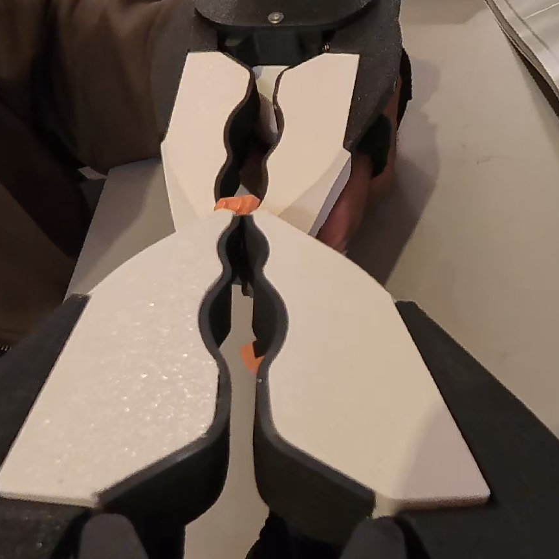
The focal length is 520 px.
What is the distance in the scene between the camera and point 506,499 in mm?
68

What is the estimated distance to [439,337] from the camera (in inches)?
3.60

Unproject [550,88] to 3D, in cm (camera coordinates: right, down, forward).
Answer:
(13.0, -9.4, 25.7)

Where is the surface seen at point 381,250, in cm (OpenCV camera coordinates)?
(4.8, -1.5, 25.6)

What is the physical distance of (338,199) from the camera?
0.173m

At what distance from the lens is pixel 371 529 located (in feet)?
0.207

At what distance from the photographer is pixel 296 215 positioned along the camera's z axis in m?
0.163

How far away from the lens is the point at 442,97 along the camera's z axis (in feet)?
0.941

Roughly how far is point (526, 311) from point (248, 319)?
0.129m

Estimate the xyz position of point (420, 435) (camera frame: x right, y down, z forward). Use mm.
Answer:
(19, 21, 75)

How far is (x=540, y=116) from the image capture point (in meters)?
0.251

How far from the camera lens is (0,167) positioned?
1.210ft

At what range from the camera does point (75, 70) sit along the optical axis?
1.219 ft
